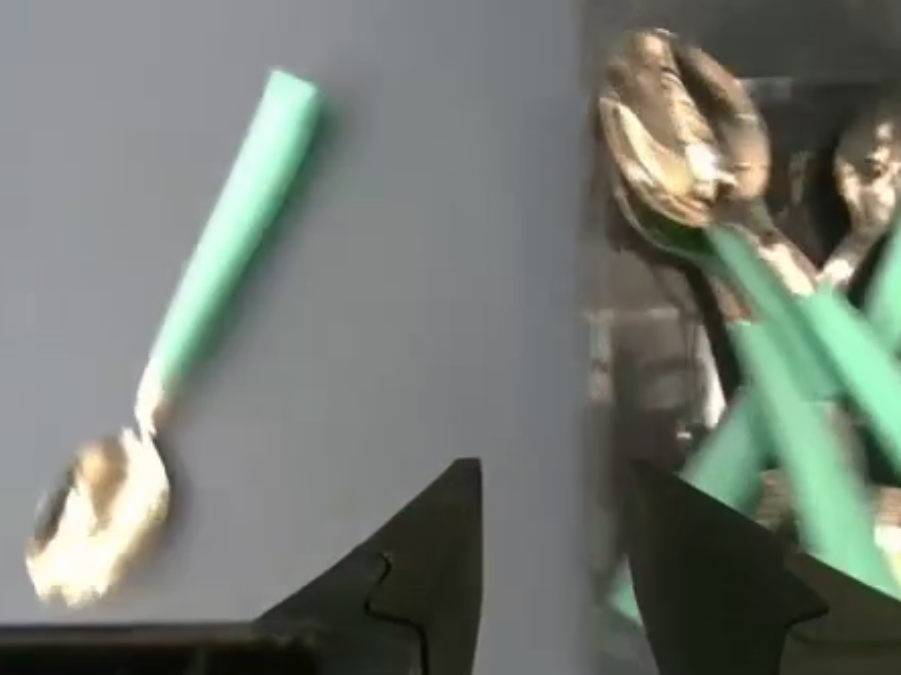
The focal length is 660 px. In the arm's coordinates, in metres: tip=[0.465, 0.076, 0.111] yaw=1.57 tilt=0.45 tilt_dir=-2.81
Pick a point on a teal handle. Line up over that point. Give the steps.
Teal handle: at (279, 133)
Going straight down, the gripper lands at: (581, 456)
Gap right in the image: about -0.098 m
Gap up in the image: about 0.108 m
Image right, in the arm's axes = (cos(yaw), sin(yaw)) = (cos(1.57), sin(1.57)) = (0.001, 1.000)
Image up, in the arm's axes = (-sin(yaw), cos(yaw)) = (-1.000, 0.001)
Move = gap right * image right + gap up * image up = -0.098 * (0.001, 1.000) + 0.108 * (-1.000, 0.001) = (-0.108, -0.098) m
Goal = tip + move = (0.465, 0.076) + (-0.108, -0.098) = (0.357, -0.022) m
Distance to move = sqrt((-0.108)^2 + (-0.098)^2) = 0.146 m
Lined up before the move (within 0.02 m)? 0.146 >= 0.02, so no
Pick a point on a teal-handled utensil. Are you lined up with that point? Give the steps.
Teal-handled utensil: at (104, 511)
Going straight down, the gripper lands at: (581, 456)
Gap right in the image: about -0.163 m
Gap up in the image: about -0.019 m
Image right, in the arm's axes = (cos(yaw), sin(yaw)) = (cos(1.57), sin(1.57)) = (0.001, 1.000)
Image up, in the arm's axes = (-sin(yaw), cos(yaw)) = (-1.000, 0.001)
Move = gap right * image right + gap up * image up = -0.163 * (0.001, 1.000) + (-0.019) * (-1.000, 0.001) = (0.019, -0.163) m
Goal = tip + move = (0.465, 0.076) + (0.019, -0.163) = (0.484, -0.087) m
Distance to move = sqrt(0.019^2 + (-0.163)^2) = 0.164 m
Lined up (within 0.02 m)? 0.164 >= 0.02, so no
